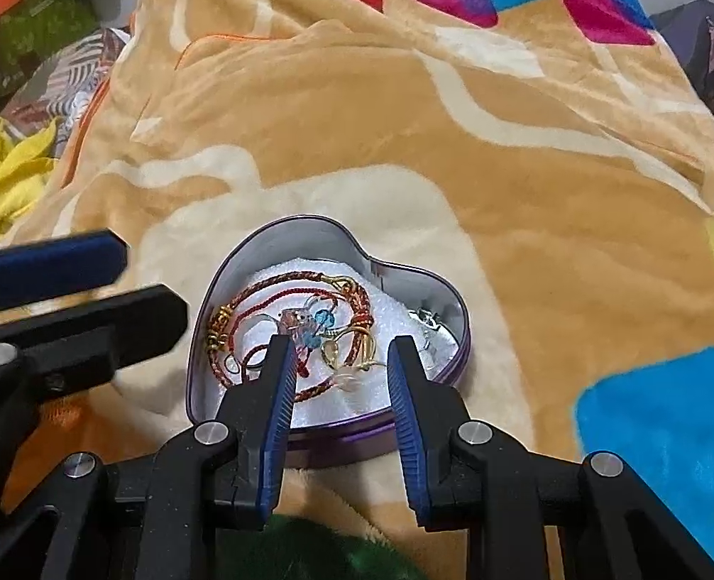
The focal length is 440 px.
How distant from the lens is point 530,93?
9.85 inches

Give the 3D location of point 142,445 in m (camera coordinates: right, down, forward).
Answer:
(-0.086, 0.066, 0.156)

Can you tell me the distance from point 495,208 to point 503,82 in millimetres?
111

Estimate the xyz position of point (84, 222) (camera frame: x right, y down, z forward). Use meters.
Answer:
(-0.164, -0.037, 0.225)

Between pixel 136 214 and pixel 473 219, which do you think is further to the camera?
pixel 136 214

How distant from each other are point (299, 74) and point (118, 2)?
65.39 inches

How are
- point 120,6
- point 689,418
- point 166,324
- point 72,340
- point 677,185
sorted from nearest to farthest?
point 72,340 → point 166,324 → point 689,418 → point 677,185 → point 120,6

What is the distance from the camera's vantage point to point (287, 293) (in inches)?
6.81

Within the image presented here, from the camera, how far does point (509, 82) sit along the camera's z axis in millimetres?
255

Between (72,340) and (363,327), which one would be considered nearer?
(72,340)

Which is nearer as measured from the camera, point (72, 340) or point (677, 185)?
point (72, 340)

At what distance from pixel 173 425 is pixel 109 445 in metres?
0.034

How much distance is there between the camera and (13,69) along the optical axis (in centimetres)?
104.4

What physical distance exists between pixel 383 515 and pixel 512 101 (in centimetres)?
23.5

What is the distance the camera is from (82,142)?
1.497ft

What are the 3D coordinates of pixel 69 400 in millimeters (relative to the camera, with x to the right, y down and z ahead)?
(-131, 55, 167)

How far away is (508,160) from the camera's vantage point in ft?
0.701

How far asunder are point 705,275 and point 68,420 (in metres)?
0.303

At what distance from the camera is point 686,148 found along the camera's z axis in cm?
31.6

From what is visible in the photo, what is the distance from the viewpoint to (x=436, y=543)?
4.86 inches

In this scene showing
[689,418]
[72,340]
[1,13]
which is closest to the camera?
[72,340]

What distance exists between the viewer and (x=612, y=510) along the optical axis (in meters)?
0.059

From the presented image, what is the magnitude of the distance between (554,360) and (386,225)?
100 millimetres
